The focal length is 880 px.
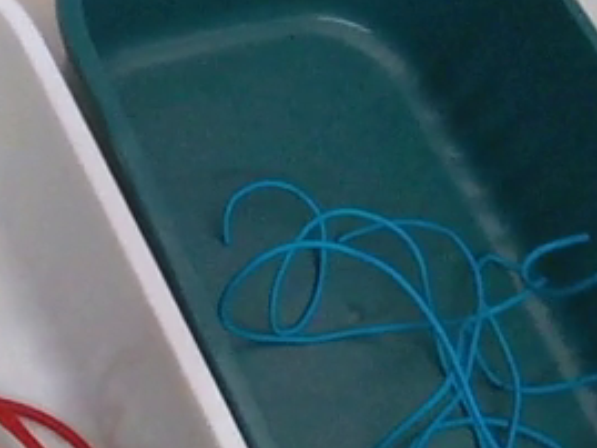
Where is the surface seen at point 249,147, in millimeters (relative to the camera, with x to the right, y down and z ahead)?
(-17, -25, 290)

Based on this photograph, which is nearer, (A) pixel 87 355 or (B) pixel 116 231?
(B) pixel 116 231

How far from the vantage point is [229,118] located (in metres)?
0.29

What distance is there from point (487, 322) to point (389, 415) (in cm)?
5.1

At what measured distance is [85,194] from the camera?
0.19 m

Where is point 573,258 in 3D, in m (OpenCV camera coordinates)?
(0.087, 0.012, 0.300)

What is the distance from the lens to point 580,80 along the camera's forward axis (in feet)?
0.94

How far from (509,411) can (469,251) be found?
0.05 metres

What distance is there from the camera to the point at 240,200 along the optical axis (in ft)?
0.92

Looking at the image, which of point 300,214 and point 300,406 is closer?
point 300,406

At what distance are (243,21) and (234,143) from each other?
0.05 metres

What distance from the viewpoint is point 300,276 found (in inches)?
10.90

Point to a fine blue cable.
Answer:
[478,382]

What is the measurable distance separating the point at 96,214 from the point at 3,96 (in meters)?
0.05

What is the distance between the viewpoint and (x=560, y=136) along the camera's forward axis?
296mm

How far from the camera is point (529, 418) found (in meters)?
0.29

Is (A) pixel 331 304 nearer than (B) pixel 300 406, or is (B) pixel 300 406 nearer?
(B) pixel 300 406

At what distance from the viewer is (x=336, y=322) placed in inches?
10.82
